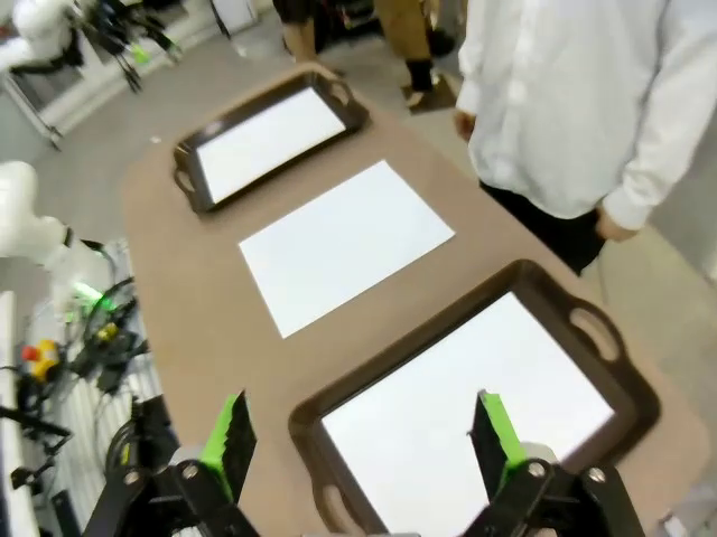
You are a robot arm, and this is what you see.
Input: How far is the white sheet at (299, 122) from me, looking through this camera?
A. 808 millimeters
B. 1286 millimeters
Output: A
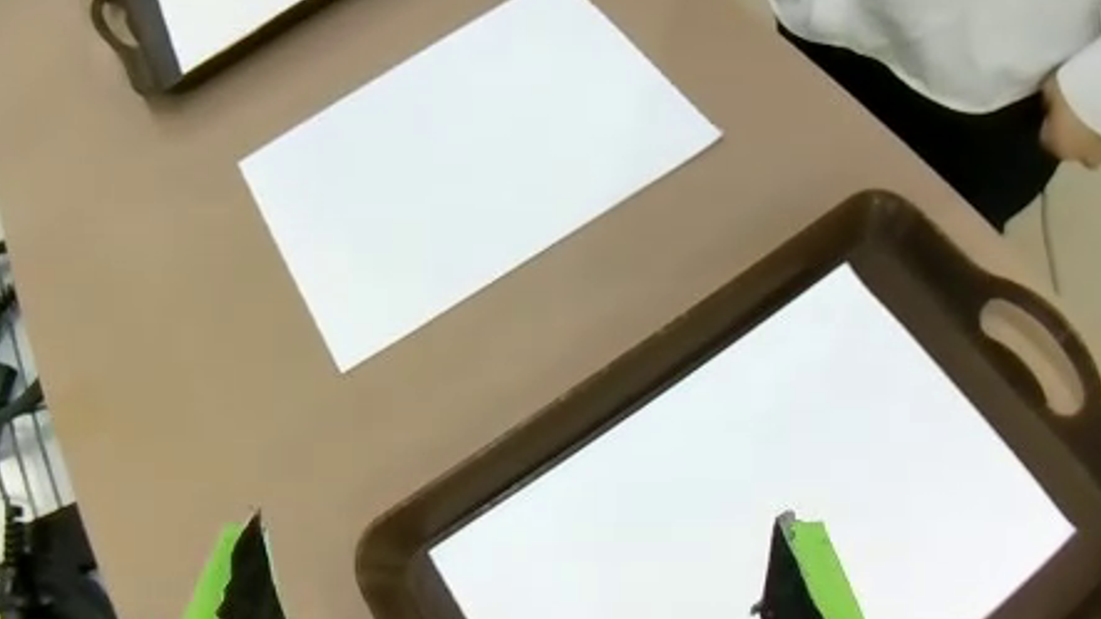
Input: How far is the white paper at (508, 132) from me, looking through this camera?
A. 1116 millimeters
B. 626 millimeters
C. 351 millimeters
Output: B
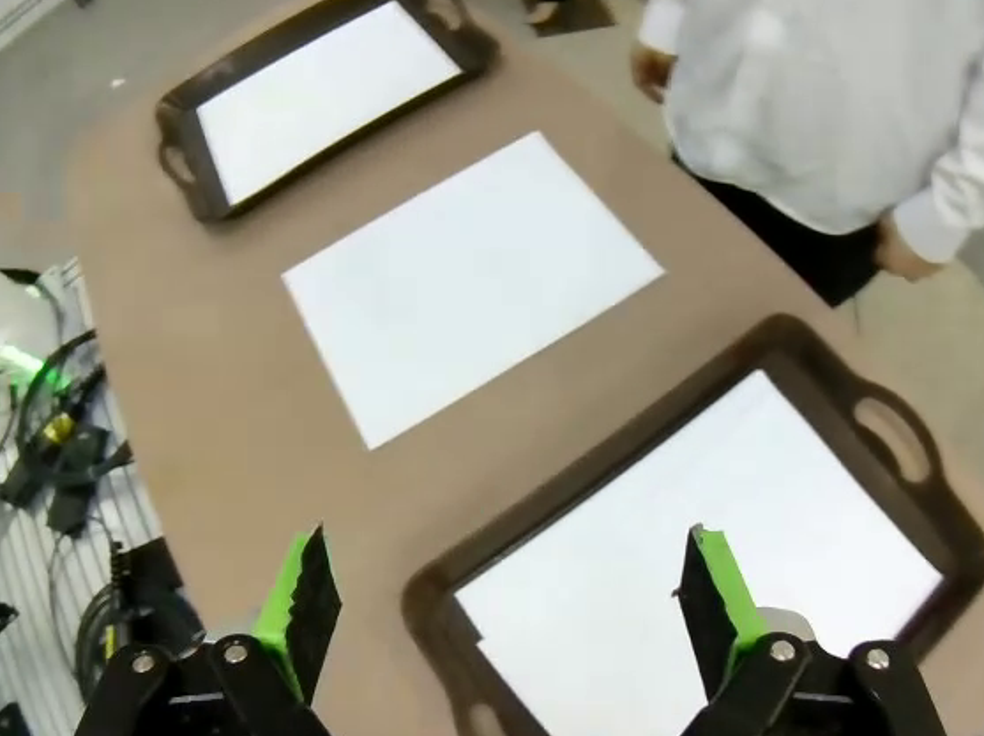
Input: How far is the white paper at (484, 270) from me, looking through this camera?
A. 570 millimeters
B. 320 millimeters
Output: A
